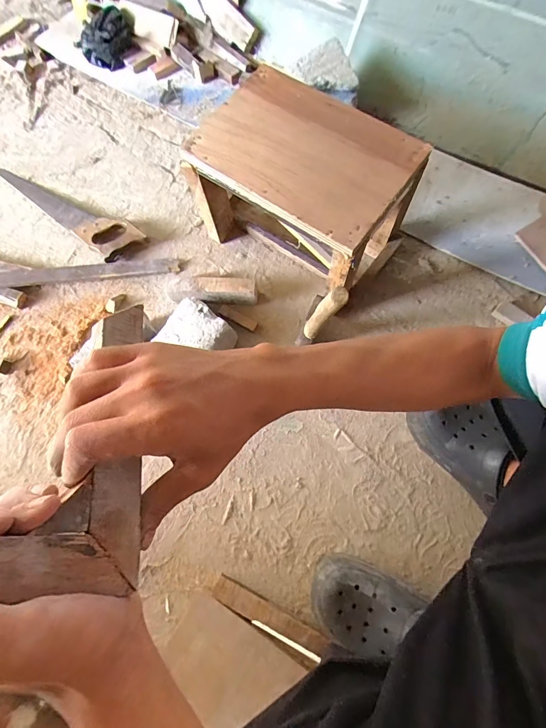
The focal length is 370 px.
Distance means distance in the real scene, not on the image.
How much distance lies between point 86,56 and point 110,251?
0.554 m

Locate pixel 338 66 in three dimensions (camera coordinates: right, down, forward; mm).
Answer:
(123, -560, 695)

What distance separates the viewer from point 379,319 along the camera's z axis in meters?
0.707

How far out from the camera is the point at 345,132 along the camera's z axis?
568 millimetres

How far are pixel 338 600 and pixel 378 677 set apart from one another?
104 millimetres

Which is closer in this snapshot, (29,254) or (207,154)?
(207,154)

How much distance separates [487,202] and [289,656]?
0.913 m

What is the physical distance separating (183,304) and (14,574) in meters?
0.523

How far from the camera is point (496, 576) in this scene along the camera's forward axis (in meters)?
0.400

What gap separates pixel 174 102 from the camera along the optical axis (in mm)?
866

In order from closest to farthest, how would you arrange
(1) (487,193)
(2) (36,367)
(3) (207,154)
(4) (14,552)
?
(4) (14,552) → (3) (207,154) → (2) (36,367) → (1) (487,193)

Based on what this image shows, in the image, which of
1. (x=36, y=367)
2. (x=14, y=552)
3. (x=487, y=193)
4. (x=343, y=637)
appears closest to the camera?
(x=14, y=552)

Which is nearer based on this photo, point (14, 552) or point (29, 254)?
point (14, 552)

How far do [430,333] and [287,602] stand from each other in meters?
0.476

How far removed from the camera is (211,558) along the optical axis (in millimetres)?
598

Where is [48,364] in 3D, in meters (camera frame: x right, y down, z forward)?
(-0.431, 0.000, 0.708)

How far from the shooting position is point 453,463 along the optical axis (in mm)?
575

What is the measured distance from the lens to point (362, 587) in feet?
1.679

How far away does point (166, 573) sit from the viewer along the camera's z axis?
1.939ft

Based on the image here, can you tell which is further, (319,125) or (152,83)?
(152,83)

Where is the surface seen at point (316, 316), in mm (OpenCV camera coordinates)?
(65, -72, 559)

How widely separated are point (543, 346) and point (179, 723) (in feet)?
1.116

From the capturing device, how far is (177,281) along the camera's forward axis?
68.0 centimetres
